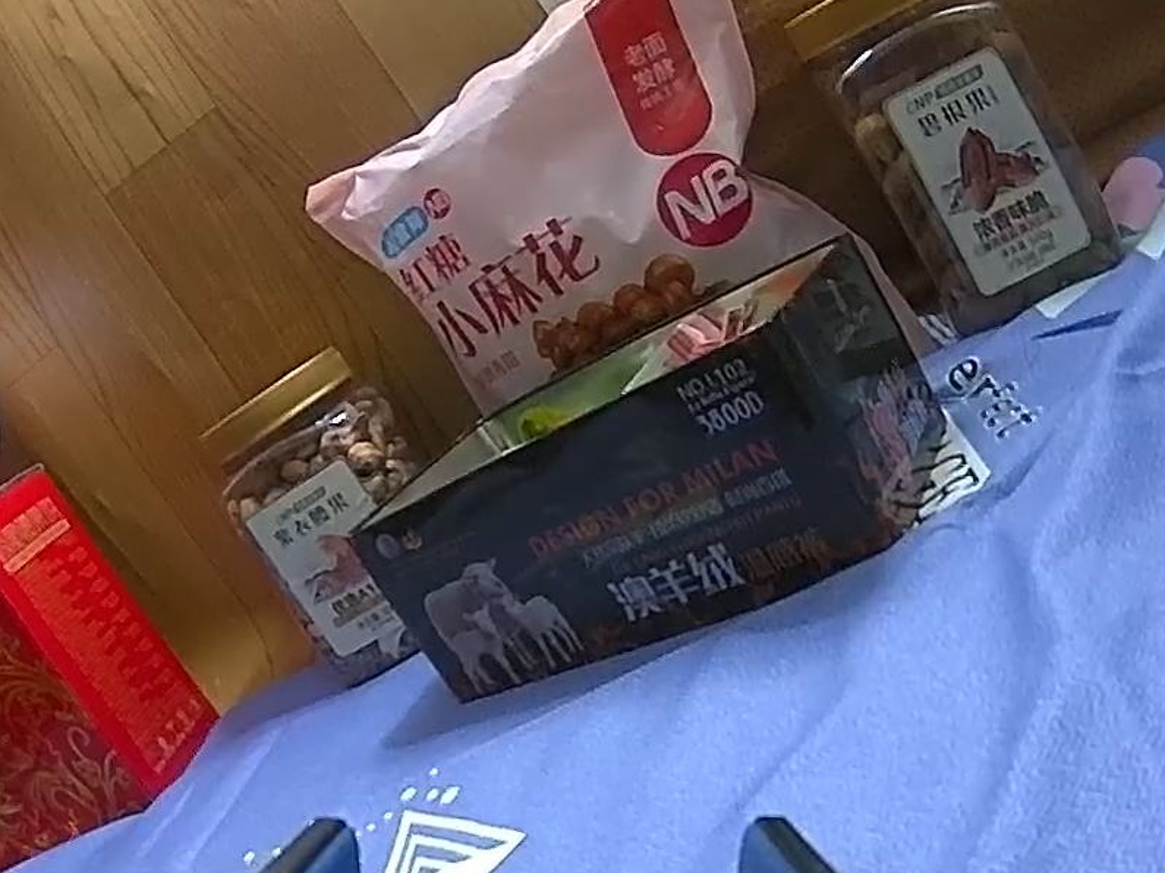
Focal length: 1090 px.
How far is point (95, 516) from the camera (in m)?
0.651
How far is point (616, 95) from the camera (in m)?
0.469
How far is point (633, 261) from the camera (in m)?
0.475
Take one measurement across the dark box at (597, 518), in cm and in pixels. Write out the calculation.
True size ≈ 22.1 cm
Edges: (399, 613), (917, 366)
Size in the image = √((917 - 399)² + (613 - 366)²) = 574 px
